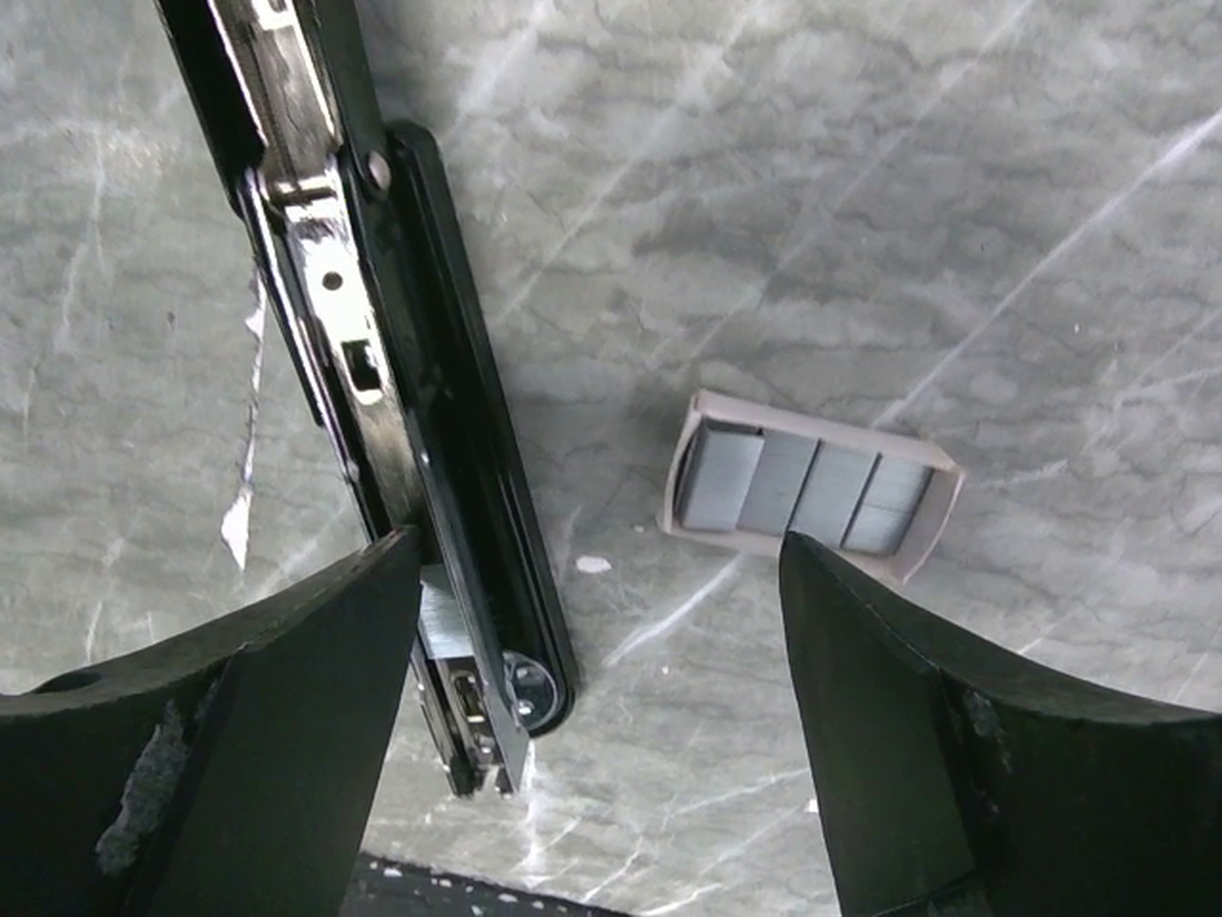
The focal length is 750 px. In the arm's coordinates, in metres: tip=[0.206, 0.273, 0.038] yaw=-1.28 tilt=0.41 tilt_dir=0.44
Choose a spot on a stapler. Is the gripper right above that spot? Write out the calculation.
Stapler: at (337, 191)
Spot straight below the gripper: (610, 482)
Error right in the image: about -0.042 m
Error up in the image: about 0.067 m
Image right, in the arm's axes = (cos(yaw), sin(yaw)) = (cos(-1.28), sin(-1.28)) = (0.287, -0.958)
Image up, in the arm's axes = (-sin(yaw), cos(yaw)) = (0.958, 0.287)
Move = error right * image right + error up * image up = -0.042 * (0.287, -0.958) + 0.067 * (0.958, 0.287) = (0.052, 0.059) m
Target = tip + move = (0.206, 0.273) + (0.052, 0.059) = (0.258, 0.332) m
Distance to move = sqrt(0.052^2 + 0.059^2) = 0.079 m
Lined up (within 0.02 m)? 0.079 >= 0.02, so no
